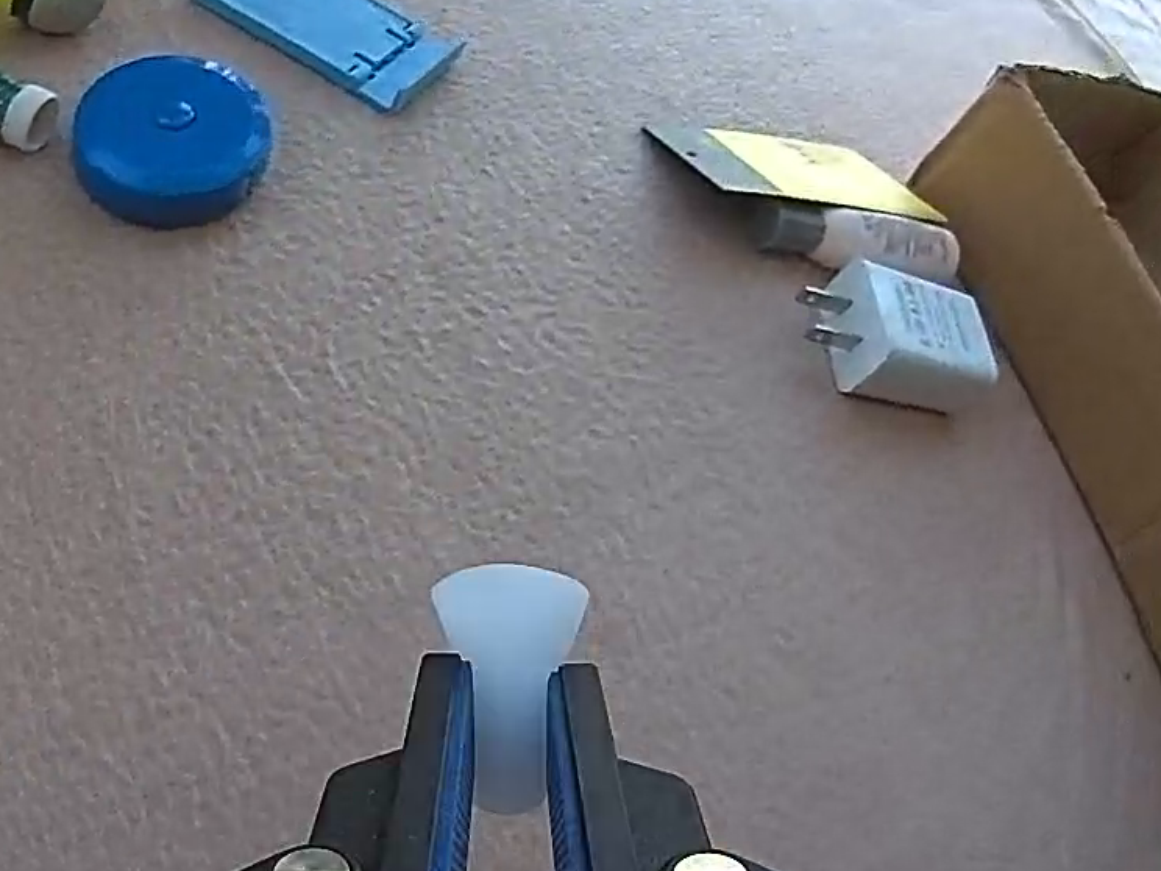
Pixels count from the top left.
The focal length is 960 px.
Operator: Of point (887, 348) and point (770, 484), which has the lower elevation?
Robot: point (770, 484)
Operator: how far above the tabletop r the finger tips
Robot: 2.1in
